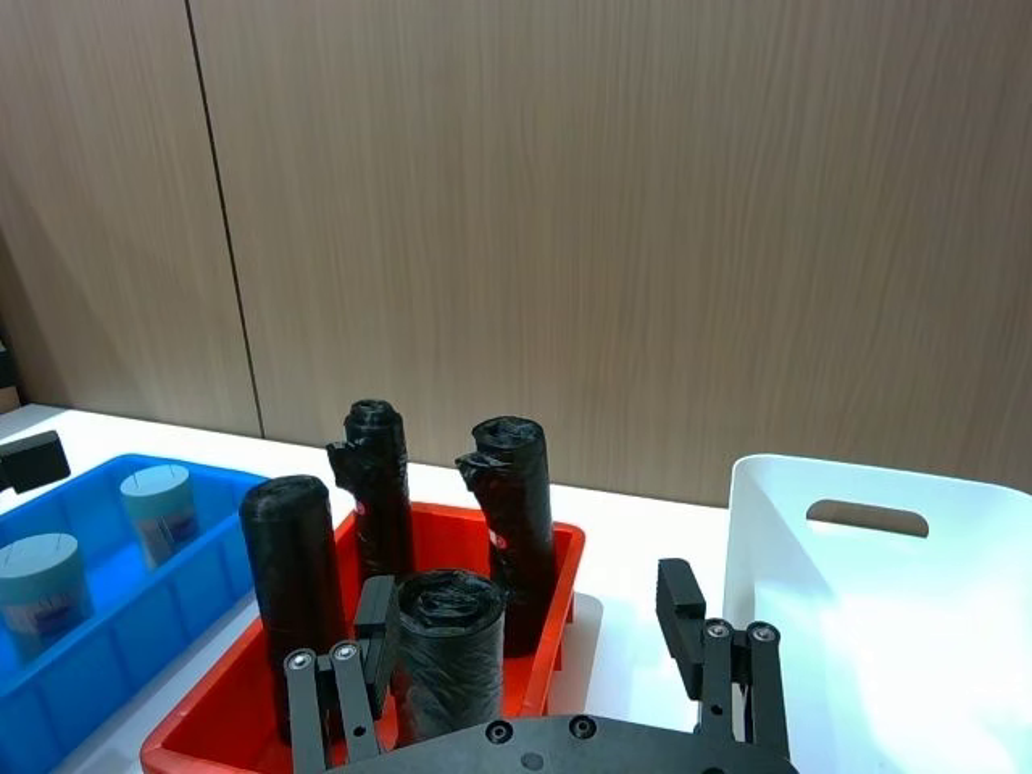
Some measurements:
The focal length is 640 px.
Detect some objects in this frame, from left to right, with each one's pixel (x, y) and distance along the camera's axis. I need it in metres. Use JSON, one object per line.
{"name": "jar with blue lid", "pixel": [44, 592], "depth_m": 0.395}
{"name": "blue plastic bin", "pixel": [142, 620], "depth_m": 0.400}
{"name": "jar with blue lid", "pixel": [158, 500], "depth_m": 0.481}
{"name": "red plastic bin", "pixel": [226, 724], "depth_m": 0.335}
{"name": "black plastic bag roll", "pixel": [286, 523], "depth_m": 0.313}
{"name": "black plastic bag roll", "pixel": [370, 463], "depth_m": 0.425}
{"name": "black plastic bag roll", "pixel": [449, 674], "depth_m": 0.238}
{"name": "black plastic bag roll", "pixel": [507, 473], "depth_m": 0.384}
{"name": "white plastic bin", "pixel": [900, 653], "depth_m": 0.433}

